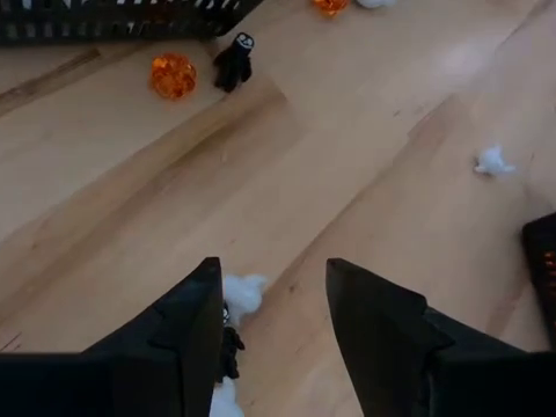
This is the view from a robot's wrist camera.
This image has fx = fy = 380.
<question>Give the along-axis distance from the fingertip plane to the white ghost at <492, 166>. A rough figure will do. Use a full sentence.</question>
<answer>Along the gripper's pointing direction, the white ghost at <492, 166> lies ahead of the fingertips by 18 centimeters.</answer>
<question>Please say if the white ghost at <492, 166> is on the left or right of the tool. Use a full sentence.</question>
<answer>Aligning the TCP with the white ghost at <492, 166> requires a shift to the right.</answer>
